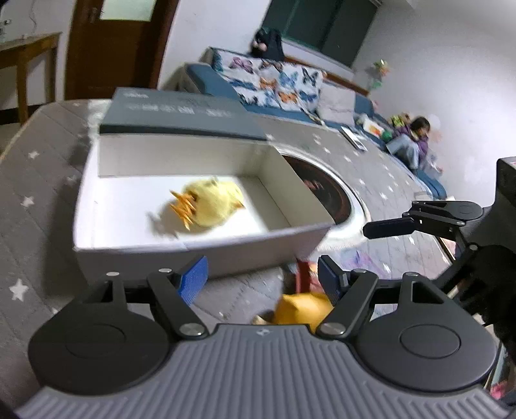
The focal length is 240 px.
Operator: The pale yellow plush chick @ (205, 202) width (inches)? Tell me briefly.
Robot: I'd estimate 2 inches.
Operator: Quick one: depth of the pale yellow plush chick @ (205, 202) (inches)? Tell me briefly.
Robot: Estimated at 11 inches.
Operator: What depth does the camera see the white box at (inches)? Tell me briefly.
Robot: Its depth is about 10 inches.
